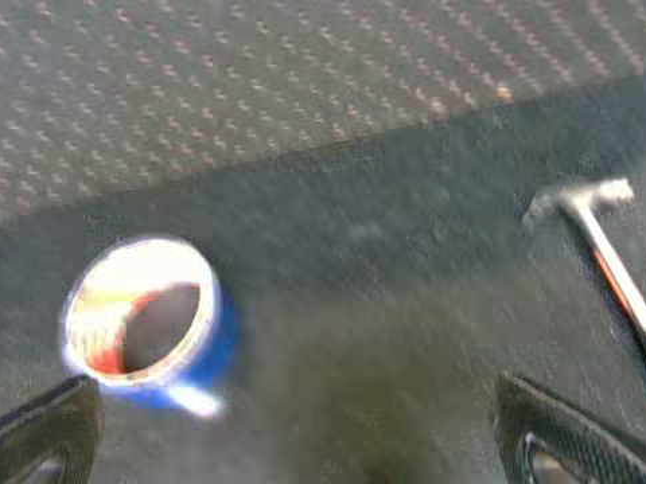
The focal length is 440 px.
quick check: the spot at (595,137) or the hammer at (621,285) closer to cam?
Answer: The hammer at (621,285)
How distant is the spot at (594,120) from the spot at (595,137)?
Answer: 18 millimeters
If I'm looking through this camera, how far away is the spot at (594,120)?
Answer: 335 millimeters
